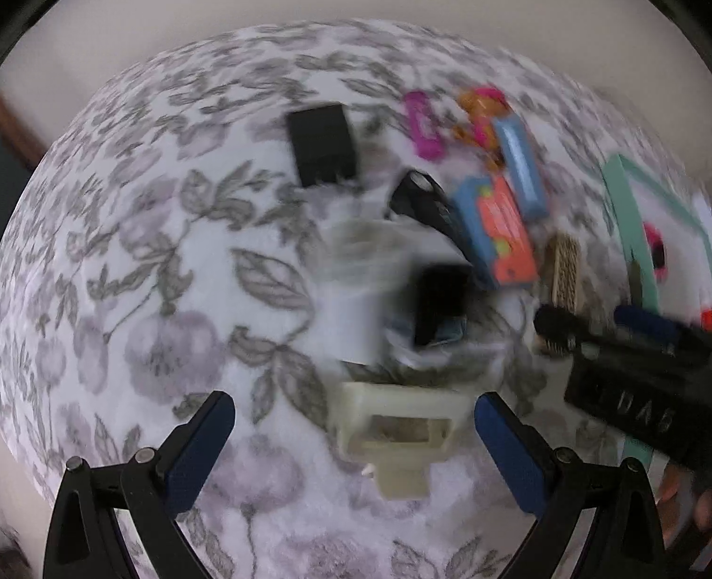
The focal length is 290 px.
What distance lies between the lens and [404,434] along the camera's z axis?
0.399 ft

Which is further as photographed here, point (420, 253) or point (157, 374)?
point (157, 374)

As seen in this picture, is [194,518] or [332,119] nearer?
[194,518]

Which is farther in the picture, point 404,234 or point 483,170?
point 483,170

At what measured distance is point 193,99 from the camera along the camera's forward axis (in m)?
0.23

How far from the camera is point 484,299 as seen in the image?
0.15 m

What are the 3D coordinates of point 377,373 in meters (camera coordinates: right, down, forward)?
(0.011, 0.041, 0.138)

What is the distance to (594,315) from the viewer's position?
14.6cm

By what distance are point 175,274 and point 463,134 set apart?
0.22 m

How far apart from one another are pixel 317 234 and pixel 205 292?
74 mm

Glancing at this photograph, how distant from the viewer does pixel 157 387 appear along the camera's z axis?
0.13 m

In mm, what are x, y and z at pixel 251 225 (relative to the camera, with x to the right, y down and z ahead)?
(-63, -40, 167)

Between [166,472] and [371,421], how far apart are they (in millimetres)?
77

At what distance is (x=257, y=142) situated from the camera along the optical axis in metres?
0.19

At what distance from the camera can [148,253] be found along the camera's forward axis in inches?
6.42

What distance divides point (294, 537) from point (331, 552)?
0.02 meters

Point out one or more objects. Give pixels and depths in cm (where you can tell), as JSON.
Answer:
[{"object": "cream plastic block", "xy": [399, 431], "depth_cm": 12.2}, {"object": "white charger", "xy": [354, 290]}]

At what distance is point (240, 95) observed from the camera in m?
0.22
